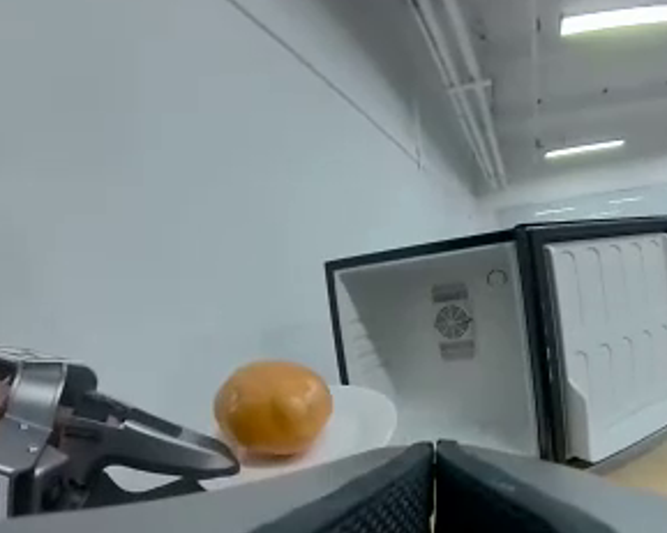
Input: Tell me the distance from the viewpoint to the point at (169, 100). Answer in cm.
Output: 78.7 cm from the camera.
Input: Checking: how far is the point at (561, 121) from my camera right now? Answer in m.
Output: Its depth is about 3.752 m.
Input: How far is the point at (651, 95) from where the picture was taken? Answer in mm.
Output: I'd say 2891 mm.
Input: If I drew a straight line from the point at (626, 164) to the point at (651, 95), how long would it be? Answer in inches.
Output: Looks like 39.1 in.
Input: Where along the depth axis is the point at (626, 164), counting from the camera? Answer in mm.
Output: I'd estimate 3413 mm.
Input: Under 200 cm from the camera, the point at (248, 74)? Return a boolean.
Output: True
